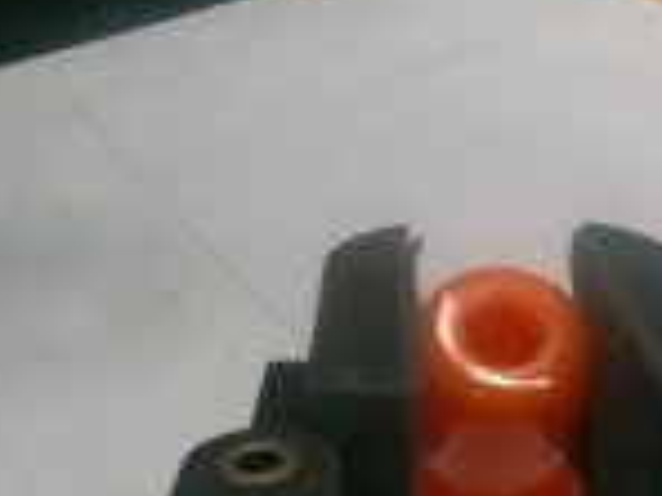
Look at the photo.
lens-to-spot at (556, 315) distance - 9.4 cm
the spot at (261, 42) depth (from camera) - 51.1 cm
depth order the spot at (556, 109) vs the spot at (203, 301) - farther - The spot at (556, 109)
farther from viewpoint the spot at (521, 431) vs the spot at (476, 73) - The spot at (476, 73)
